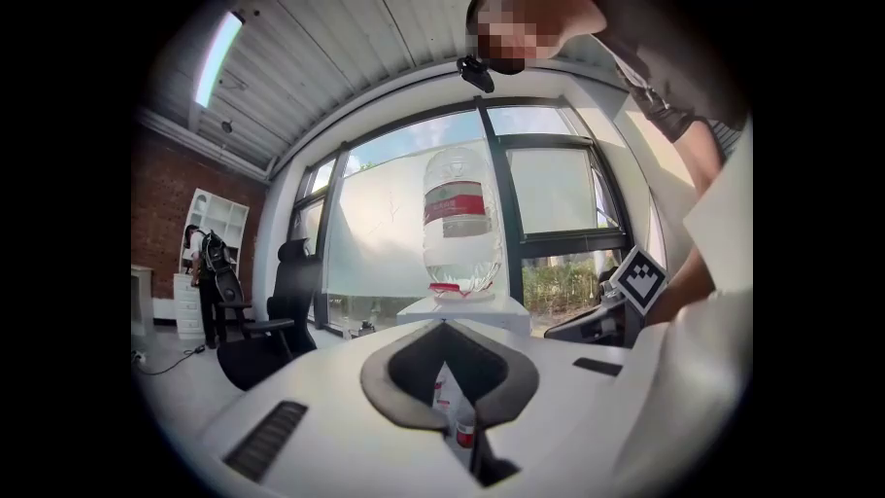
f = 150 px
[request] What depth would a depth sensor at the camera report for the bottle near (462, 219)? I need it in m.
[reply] about 0.364 m
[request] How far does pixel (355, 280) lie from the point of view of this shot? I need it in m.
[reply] about 1.128 m
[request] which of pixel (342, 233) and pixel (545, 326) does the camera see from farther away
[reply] pixel (342, 233)
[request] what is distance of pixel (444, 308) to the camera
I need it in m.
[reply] about 0.314 m
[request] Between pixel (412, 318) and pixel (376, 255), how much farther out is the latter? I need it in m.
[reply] about 0.795 m
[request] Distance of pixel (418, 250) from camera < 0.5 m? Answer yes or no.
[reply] no
